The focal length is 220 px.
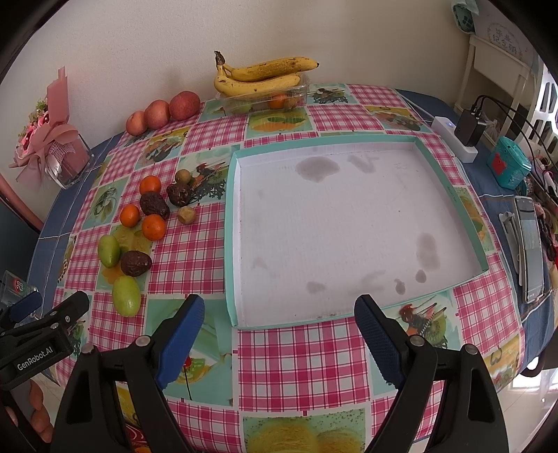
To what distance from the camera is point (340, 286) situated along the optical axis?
8.09 inches

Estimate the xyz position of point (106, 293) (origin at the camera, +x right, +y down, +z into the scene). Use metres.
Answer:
(-0.251, 0.079, 0.233)

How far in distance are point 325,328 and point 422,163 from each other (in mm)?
283

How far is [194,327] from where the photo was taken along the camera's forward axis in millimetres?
95

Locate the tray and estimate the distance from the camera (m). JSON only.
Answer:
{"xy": [232, 244], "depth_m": 0.222}

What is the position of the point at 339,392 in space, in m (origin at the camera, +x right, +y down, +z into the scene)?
(0.057, 0.141, 0.155)

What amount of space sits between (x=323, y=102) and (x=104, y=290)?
0.54 metres

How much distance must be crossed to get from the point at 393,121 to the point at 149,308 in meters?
0.50

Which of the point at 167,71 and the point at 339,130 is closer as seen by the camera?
the point at 339,130

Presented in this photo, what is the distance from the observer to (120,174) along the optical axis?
360mm

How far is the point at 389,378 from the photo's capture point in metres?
0.06

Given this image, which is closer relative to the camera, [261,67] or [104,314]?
[104,314]

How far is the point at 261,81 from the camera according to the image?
0.34 m

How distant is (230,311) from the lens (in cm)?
18.0

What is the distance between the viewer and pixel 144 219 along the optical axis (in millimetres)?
249

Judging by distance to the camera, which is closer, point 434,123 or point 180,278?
point 180,278

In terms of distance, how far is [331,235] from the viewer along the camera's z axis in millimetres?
233

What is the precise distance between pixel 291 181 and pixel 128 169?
355 mm
